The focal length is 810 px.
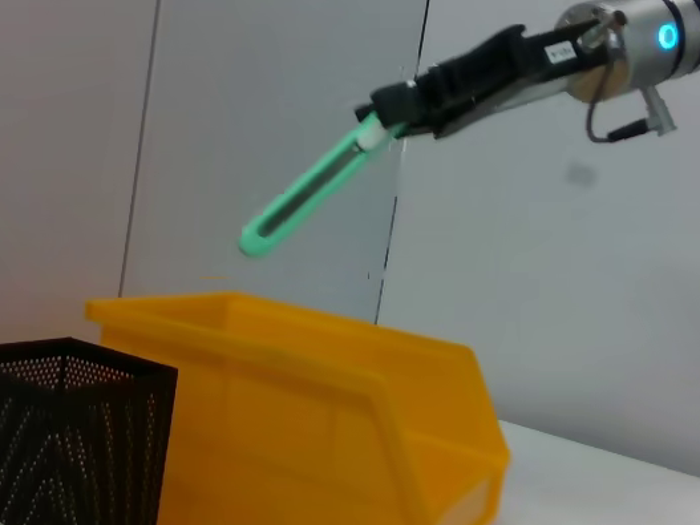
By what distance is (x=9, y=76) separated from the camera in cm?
46.2

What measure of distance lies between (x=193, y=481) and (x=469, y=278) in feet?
1.680

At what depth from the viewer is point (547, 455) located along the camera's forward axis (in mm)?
736

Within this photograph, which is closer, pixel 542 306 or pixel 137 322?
pixel 137 322

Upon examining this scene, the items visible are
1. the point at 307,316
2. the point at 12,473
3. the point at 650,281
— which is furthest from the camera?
the point at 650,281

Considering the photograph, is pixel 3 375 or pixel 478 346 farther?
pixel 478 346

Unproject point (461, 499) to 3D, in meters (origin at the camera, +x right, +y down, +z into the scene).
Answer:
(0.057, 0.121, 0.416)

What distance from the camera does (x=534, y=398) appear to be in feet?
2.806

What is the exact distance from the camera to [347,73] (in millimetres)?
781

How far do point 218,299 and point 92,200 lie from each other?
105 millimetres

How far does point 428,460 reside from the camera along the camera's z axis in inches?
19.62

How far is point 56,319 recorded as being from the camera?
20.58 inches

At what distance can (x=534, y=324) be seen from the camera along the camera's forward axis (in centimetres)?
85.5

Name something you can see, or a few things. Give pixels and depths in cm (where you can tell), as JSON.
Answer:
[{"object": "trash can", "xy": [330, 431], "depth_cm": 39.1}, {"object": "pen holder", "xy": [51, 457], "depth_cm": 32.1}, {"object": "art knife", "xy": [311, 192]}]

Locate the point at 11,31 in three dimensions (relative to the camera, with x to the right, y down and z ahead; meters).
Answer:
(-0.189, -0.129, 0.458)

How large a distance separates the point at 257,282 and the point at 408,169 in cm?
27.7

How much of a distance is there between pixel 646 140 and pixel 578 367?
0.239 m

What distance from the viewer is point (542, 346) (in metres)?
0.851
